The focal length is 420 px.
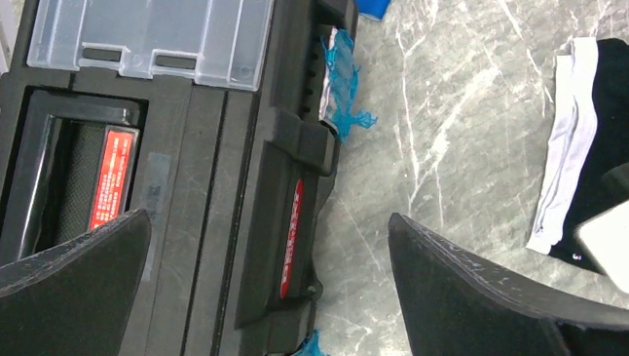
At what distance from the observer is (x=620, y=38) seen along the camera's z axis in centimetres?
42.1

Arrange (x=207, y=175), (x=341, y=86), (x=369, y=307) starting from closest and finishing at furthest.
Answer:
(x=207, y=175) → (x=341, y=86) → (x=369, y=307)

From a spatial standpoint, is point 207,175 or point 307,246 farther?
point 307,246

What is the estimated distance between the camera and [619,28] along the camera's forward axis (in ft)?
1.385

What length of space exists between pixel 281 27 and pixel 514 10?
0.308 meters

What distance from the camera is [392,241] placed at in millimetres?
147

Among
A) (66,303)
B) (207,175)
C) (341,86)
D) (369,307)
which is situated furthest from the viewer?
(369,307)

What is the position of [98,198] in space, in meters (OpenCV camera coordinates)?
(-0.120, 0.011, 0.225)

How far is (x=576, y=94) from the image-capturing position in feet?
1.349

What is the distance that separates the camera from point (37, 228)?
228 millimetres

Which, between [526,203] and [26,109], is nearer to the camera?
[26,109]

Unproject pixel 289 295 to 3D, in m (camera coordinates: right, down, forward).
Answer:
(-0.018, 0.081, 0.292)

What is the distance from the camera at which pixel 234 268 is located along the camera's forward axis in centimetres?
21.7

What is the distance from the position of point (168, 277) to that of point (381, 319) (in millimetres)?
252

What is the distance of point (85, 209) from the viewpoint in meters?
0.236

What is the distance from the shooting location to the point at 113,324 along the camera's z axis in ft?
0.383

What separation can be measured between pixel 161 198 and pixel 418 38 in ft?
1.056

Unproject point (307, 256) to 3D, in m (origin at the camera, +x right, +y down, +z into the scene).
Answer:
(-0.006, 0.057, 0.309)

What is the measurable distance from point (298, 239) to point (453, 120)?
219 mm

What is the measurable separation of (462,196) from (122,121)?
12.43 inches

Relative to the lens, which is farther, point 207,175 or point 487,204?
point 487,204

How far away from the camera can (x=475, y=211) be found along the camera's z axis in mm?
413

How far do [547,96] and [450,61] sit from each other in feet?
0.319
